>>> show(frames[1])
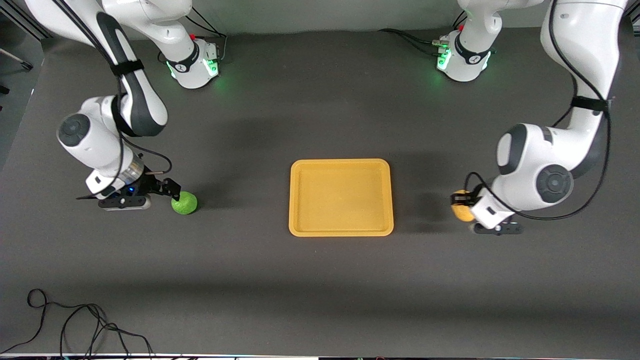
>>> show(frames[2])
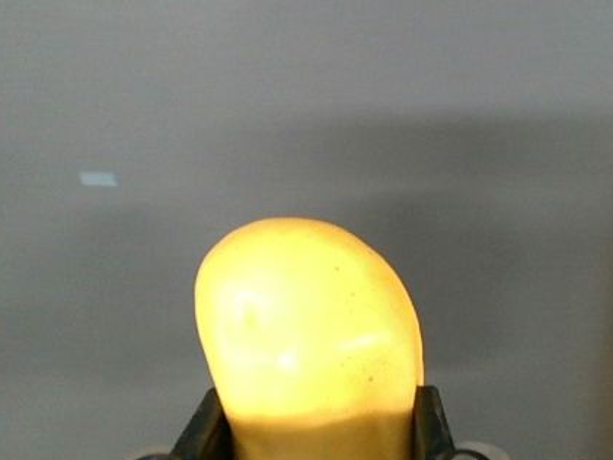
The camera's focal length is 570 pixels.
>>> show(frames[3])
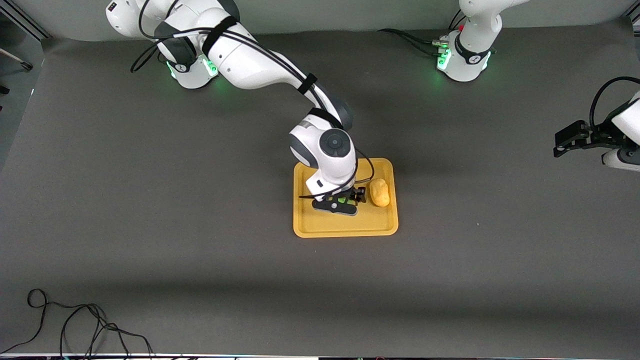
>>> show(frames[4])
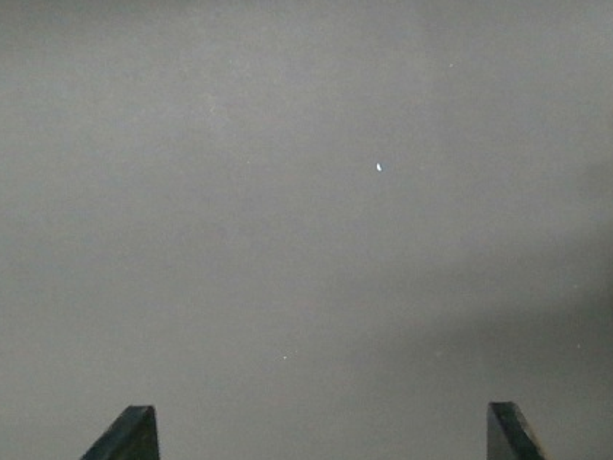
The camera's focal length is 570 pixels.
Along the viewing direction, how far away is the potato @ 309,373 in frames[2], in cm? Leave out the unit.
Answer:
12.6
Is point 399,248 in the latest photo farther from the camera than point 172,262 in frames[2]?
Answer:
Yes.
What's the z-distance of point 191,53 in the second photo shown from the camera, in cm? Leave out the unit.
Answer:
23.2
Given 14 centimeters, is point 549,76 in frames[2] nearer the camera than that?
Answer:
No.
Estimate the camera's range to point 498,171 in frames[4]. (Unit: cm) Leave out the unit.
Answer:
53.8
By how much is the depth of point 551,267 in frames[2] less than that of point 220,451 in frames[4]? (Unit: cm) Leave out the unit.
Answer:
33.5
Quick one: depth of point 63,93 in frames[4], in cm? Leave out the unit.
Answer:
56.6
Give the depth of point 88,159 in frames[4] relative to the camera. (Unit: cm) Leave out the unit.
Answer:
57.1
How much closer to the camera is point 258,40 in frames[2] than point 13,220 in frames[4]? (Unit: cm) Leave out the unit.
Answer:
35.5
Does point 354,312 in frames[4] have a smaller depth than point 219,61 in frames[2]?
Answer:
No.
